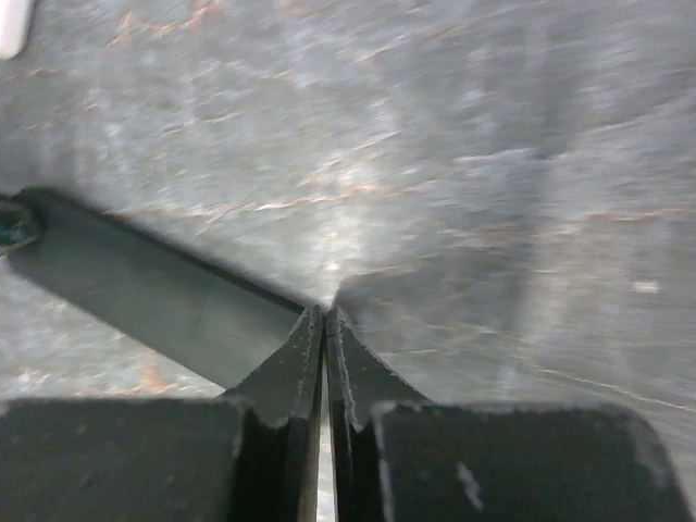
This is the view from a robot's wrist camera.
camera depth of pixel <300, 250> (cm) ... 16.1
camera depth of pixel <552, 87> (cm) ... 12.9
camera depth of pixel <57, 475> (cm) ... 3.1
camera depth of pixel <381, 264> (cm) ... 15.3
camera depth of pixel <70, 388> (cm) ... 21.0
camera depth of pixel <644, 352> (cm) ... 13.5
